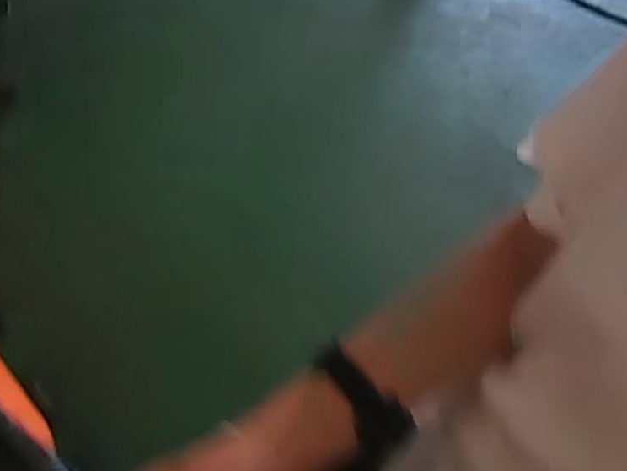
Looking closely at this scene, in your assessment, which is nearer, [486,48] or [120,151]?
[120,151]

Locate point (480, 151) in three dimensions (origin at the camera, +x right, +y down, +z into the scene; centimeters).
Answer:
(59.1, -31.1, 201.4)

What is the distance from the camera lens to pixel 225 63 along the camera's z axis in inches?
78.39

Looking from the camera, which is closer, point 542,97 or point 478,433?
point 478,433

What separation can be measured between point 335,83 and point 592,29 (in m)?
1.00

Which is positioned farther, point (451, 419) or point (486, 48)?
point (486, 48)

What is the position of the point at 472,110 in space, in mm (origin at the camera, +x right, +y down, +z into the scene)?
(574, -469, 2036)

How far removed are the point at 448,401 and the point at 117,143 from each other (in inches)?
64.83

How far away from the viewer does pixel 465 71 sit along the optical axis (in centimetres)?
205.0

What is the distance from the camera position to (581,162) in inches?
12.69

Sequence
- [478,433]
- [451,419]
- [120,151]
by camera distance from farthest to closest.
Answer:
[120,151] > [451,419] > [478,433]

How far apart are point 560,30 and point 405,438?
6.995ft

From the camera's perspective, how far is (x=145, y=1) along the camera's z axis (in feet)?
6.58

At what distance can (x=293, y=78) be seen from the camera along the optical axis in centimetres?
202.5

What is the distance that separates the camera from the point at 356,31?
208.1cm

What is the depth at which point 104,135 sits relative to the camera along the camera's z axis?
1790 mm

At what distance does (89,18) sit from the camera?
185.3cm

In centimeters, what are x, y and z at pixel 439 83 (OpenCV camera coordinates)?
(46.5, -57.8, 205.1)

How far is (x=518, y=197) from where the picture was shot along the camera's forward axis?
1.95 m

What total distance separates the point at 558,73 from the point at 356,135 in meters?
0.78

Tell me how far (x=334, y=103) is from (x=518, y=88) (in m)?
0.68

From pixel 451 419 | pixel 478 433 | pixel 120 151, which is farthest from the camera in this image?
pixel 120 151

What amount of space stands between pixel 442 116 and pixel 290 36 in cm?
65.4
